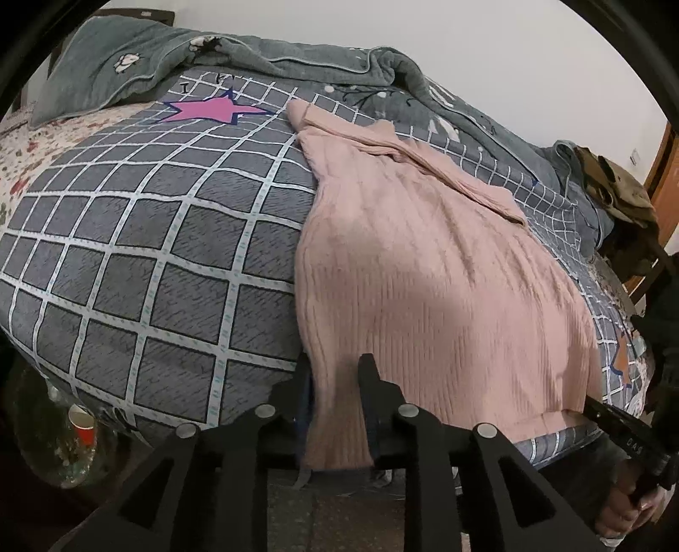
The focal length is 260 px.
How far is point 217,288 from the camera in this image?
0.395ft

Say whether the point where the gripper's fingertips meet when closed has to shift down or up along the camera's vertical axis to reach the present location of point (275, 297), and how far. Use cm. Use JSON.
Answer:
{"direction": "up", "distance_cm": 3.4}

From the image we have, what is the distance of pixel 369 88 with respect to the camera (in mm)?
419

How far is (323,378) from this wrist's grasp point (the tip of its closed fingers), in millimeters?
27

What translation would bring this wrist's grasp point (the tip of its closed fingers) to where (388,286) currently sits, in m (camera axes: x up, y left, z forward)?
(0.039, -0.028, 0.001)

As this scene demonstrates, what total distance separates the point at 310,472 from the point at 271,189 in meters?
0.164

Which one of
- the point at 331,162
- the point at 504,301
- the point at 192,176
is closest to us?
the point at 192,176

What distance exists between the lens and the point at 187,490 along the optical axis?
4.4cm

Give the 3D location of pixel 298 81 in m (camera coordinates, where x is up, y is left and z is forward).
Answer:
(0.425, 0.073, 0.386)

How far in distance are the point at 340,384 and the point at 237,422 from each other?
0.159 feet

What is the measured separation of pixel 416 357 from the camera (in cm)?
12.0

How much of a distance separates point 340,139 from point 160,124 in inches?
8.51

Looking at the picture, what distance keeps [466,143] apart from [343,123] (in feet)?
1.241

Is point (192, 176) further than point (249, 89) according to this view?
No

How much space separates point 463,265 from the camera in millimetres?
169

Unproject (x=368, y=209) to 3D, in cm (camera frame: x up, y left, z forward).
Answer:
(5.7, -2.2, 16.6)

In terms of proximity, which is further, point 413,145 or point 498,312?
point 413,145

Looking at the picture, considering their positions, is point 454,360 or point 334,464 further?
point 454,360

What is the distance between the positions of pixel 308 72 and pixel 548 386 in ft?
1.996

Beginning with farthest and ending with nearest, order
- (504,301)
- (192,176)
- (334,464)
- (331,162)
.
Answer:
(331,162) > (504,301) > (192,176) > (334,464)

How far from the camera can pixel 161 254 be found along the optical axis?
113 mm

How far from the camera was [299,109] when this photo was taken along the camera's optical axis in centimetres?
27.8

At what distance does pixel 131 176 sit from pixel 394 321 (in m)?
0.197

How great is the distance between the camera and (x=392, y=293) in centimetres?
13.1

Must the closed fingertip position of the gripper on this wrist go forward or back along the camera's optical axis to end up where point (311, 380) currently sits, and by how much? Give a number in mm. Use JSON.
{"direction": "back", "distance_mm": 28}

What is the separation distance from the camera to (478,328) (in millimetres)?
140

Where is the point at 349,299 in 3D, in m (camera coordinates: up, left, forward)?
(-0.002, -0.007, 0.124)
